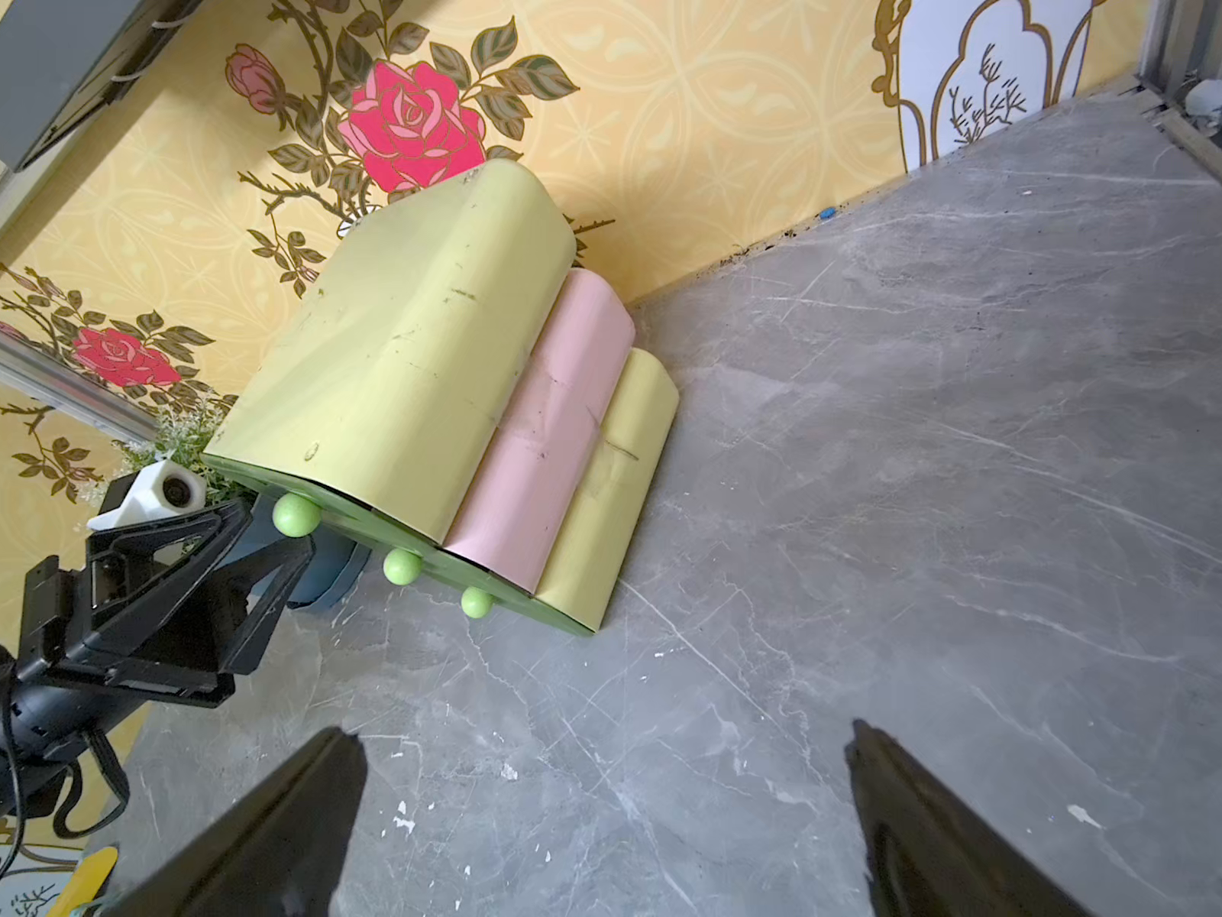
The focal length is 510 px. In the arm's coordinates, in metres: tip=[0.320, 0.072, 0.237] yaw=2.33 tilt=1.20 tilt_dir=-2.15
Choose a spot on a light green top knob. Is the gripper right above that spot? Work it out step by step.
Light green top knob: pixel (299, 513)
Spot straight below the gripper: (835, 851)
Error right in the image ≈ -0.207 m
Error up in the image ≈ 0.135 m
Image right, in the arm's axes = (cos(yaw), sin(yaw)) = (cos(2.33), sin(2.33)) = (-0.688, 0.725)
Image up, in the arm's axes = (-sin(yaw), cos(yaw)) = (-0.725, -0.688)
Move = error right × image right + error up × image up = -0.207 × (-0.688, 0.725) + 0.135 × (-0.725, -0.688) = (0.045, -0.243) m
Target = tip + move = (0.320, 0.072) + (0.045, -0.243) = (0.365, -0.171) m
Distance to move = √(0.045² + (-0.243)²) = 0.247 m
Lined up (within 0.02 m)? 0.247 ≥ 0.02, so no
